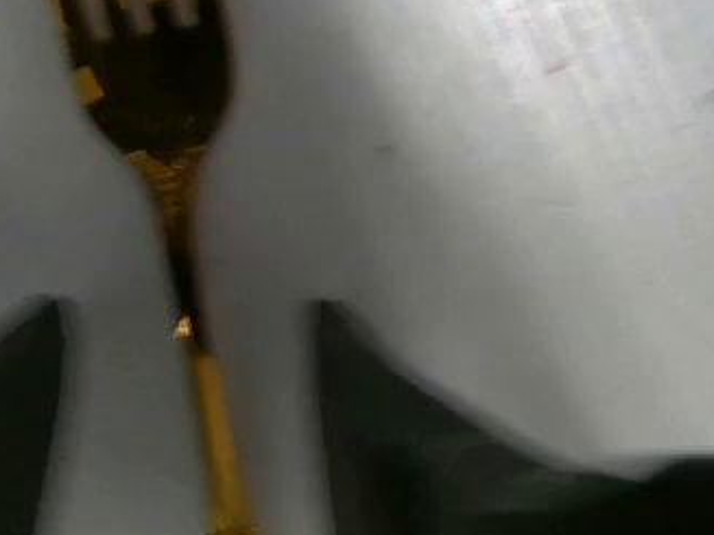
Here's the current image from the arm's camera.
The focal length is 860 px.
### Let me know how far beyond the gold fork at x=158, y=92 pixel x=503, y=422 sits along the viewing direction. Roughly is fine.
33 millimetres

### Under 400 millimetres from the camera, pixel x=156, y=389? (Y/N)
Y

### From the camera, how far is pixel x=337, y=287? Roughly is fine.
149 millimetres

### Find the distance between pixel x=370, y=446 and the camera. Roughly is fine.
85 millimetres

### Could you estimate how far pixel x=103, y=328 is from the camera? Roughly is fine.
149 millimetres

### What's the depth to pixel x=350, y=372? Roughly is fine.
106 millimetres

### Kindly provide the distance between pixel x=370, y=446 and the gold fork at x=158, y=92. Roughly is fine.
70 millimetres

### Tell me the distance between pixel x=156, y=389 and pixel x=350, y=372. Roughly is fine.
61 millimetres

